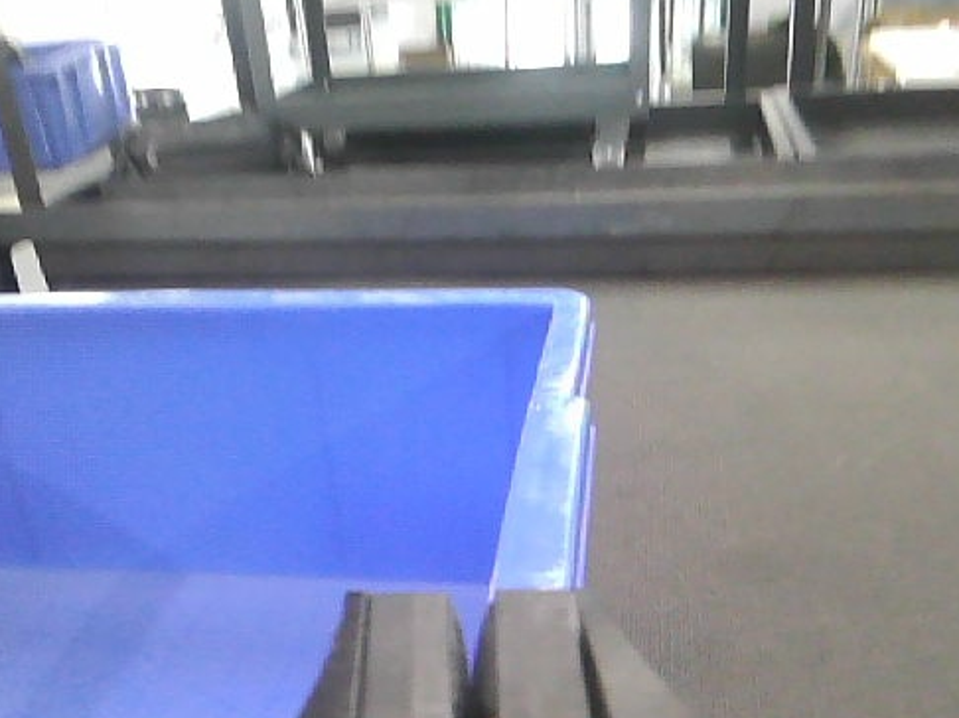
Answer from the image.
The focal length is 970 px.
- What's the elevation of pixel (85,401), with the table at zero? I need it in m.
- 0.114m
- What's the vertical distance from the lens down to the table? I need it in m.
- 0.349m
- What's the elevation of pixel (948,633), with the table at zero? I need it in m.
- 0.000m
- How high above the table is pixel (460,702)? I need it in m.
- 0.282m
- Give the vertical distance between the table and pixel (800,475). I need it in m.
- 0.000m
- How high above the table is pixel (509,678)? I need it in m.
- 0.282m
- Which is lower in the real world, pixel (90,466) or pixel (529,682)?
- Pixel (90,466)
